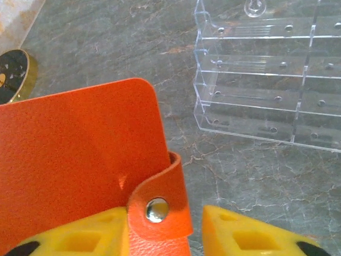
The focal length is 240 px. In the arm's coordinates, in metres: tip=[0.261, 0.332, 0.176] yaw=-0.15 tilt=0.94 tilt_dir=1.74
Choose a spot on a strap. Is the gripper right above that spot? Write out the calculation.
Strap: pixel (163, 220)
Where the gripper would land: (168, 217)
Error right in the picture ≈ -0.001 m
Error up in the picture ≈ -0.001 m
Picture right, in the arm's axes = (cos(yaw), sin(yaw)) = (cos(-0.15), sin(-0.15)) = (0.989, -0.149)
Picture up, in the arm's axes = (-sin(yaw), cos(yaw)) = (0.149, 0.989)
Move = error right × picture right + error up × picture up = -0.001 × (0.989, -0.149) + (-0.001) × (0.149, 0.989) = (-0.001, -0.001) m
Target = tip + move = (0.261, 0.332) + (-0.001, -0.001) = (0.260, 0.331) m
Length of the move = √((-0.001)² + (-0.001)²) = 0.001 m
Lined up (within 0.02 m)? 0.001 < 0.02, so yes
